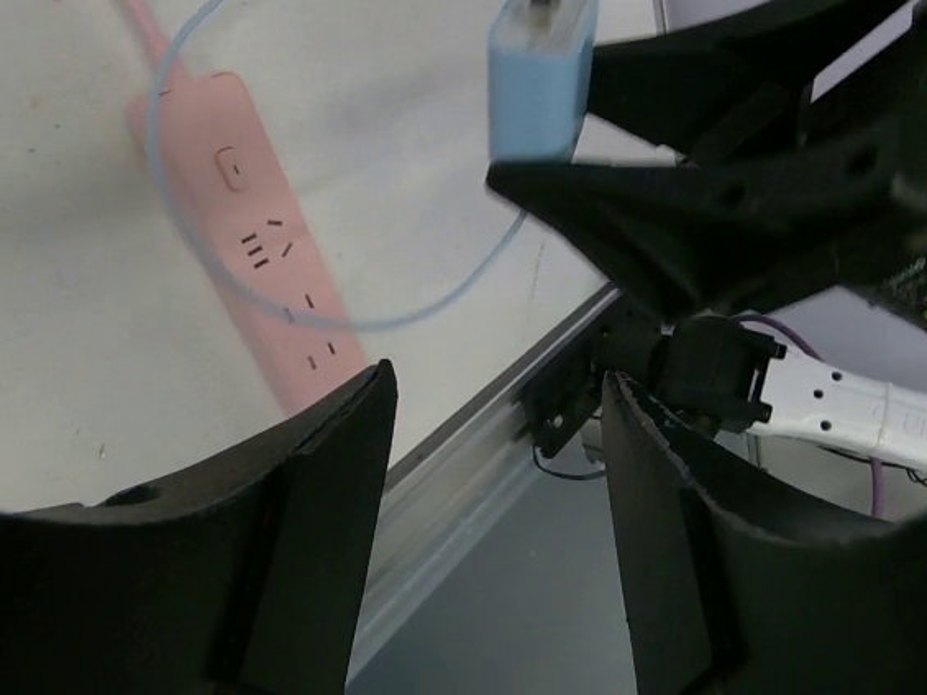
Prompt: Scanning the photo from left to right, which object comes up first: the pink power strip at (232, 187) or the charger plug at (542, 35)?
A: the charger plug
B: the pink power strip
Response: B: the pink power strip

Prompt: Would a leftward swipe starting at the pink power strip at (232, 187), as seen by the camera, head toward the charger plug at (542, 35)?
A: yes
B: no
Response: B: no

Prompt: Making a collage where they overlap and the real depth order is kept, which of the pink power strip at (232, 187) or the charger plug at (542, 35) goes in front?
A: the charger plug
B: the pink power strip
Response: A: the charger plug

Prompt: If you pan a magnifier downward starting at the photo's top edge, which of the pink power strip at (232, 187) or the charger plug at (542, 35) does it pass over first?
A: the charger plug
B: the pink power strip
Response: A: the charger plug

